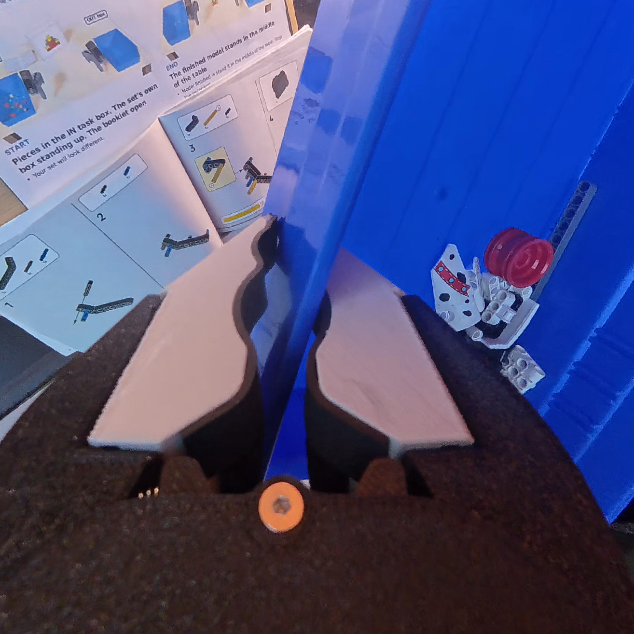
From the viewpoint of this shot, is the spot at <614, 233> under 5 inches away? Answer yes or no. no
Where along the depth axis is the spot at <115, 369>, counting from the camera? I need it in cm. 7.6 centimetres
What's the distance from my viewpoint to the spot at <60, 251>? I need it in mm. 277 millimetres
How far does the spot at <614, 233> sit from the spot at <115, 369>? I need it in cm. 25.6 centimetres
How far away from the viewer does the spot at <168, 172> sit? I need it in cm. 29.6 centimetres
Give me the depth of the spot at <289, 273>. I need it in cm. 10.7 centimetres
